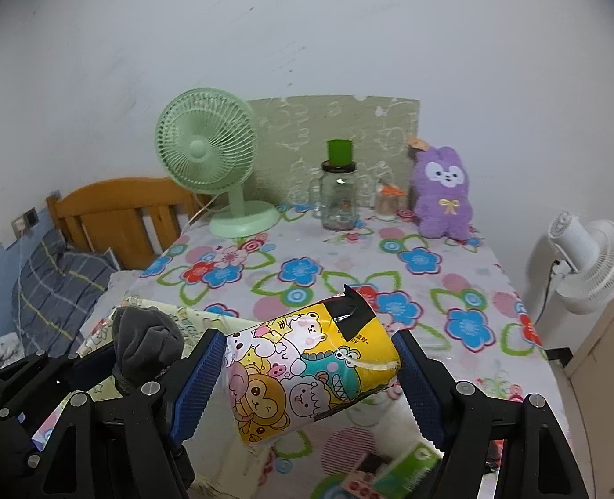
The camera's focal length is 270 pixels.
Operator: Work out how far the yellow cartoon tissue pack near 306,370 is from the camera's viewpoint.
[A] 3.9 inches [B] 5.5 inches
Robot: A
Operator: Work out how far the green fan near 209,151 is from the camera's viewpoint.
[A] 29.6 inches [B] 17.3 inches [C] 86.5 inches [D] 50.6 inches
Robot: B
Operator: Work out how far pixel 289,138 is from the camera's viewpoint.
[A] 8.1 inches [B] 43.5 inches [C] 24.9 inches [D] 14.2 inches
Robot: C
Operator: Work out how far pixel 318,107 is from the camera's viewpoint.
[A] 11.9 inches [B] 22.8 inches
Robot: B
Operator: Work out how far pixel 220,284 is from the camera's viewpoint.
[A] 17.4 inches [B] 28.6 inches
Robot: A
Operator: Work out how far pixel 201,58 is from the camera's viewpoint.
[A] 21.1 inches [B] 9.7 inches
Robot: A
